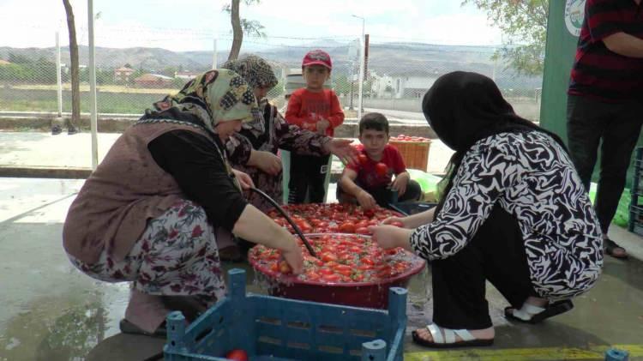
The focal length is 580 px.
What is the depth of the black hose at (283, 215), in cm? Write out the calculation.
Edge pixels: (253, 187), (316, 256)
Real size ~ 39.0 cm
Size in pixels = sqrt((316 - 253)**2 + (256 - 187)**2) = 93 px
Depth = focal length * real size / size in pixels = 580 * 39.0 / 93 = 243.2 cm
